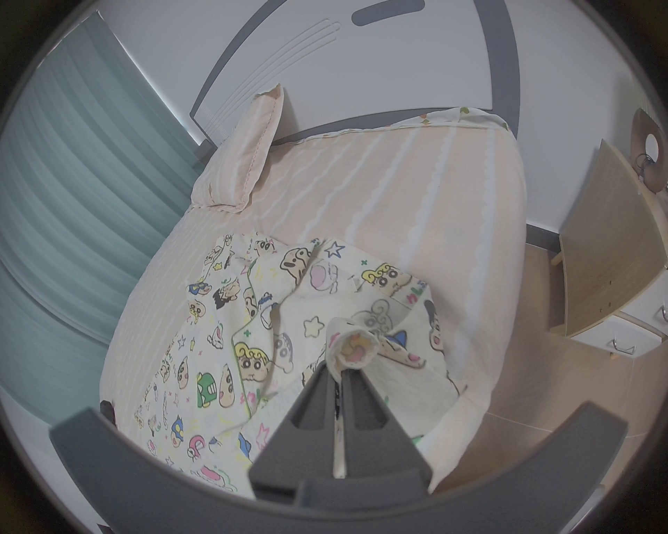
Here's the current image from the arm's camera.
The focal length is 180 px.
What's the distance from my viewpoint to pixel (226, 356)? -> 18.7 cm, roughly.
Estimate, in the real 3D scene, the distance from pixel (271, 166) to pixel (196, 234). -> roughly 34.1 cm
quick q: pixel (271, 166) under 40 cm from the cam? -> nope
